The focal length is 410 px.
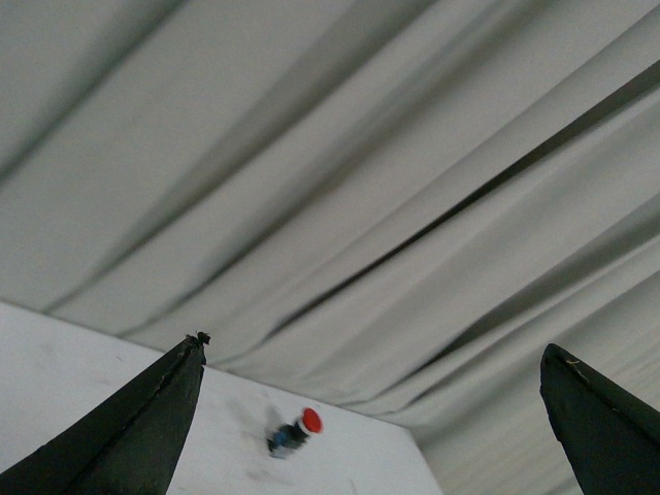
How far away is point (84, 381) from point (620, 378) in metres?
1.118

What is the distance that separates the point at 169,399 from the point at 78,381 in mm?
405

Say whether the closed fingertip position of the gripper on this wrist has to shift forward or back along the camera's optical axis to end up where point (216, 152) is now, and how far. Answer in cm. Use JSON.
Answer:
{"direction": "forward", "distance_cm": 23.9}

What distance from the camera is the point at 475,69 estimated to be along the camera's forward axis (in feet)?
1.238

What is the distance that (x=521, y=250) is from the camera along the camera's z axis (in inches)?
24.46

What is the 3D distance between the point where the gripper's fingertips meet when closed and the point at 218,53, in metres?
0.254

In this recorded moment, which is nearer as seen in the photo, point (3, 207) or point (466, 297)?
point (3, 207)

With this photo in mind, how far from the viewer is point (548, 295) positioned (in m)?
0.747

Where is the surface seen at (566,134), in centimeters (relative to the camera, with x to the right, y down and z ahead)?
(27.8, -14.0, 47.9)

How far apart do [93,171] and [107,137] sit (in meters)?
0.034

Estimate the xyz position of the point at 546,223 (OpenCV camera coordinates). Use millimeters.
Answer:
(314, -44, 595)

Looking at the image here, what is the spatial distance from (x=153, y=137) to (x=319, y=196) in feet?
0.574

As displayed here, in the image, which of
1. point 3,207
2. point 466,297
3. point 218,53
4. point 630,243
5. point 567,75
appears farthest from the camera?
point 630,243

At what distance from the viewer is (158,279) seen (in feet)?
1.402

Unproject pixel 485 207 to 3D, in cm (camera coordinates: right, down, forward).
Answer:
(19.1, -5.7, 50.7)

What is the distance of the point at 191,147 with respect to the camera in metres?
0.324

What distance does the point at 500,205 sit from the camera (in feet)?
1.676

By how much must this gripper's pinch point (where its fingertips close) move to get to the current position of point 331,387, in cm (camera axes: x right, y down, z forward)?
(-0.7, 21.5, 62.6)

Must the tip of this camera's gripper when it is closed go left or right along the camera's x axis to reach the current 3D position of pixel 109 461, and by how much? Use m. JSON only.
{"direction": "left", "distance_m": 0.044}

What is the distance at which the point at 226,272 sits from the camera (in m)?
0.447

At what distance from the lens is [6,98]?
271 mm

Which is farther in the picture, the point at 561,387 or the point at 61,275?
the point at 61,275

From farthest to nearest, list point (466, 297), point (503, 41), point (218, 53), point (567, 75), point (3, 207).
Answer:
point (466, 297)
point (567, 75)
point (503, 41)
point (3, 207)
point (218, 53)

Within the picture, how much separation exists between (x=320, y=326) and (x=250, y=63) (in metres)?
0.365

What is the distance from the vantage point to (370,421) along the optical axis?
0.881 metres

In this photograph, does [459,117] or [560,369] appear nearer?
[560,369]

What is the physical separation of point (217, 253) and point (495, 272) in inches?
17.12
